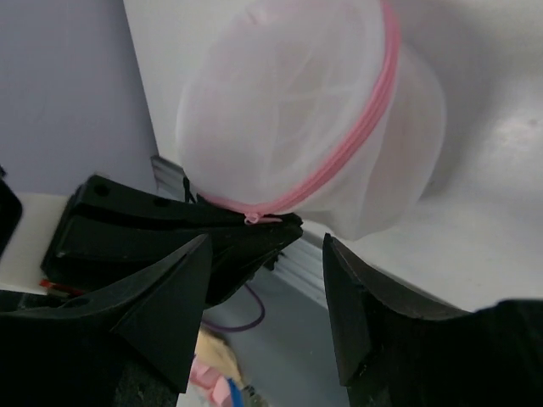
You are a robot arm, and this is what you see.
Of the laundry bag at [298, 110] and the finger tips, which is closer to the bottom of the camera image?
The finger tips.
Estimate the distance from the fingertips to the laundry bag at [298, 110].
About 71 mm.
